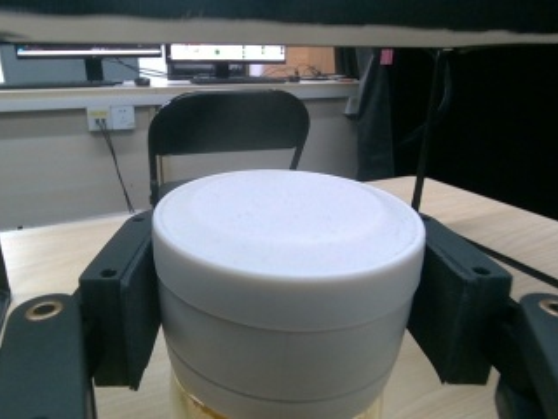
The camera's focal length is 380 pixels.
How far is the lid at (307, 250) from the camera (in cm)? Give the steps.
Real span ≈ 4.9 cm
Opposite edges: (154, 250), (421, 250)
Apparent span = 421 - 154 = 267 px
Distance from the camera = focal length * real span / apparent span = 380 * 4.9 / 267 = 7.0 cm
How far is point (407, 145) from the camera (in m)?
1.51
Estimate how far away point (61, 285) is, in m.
0.36
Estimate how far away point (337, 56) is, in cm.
209.8
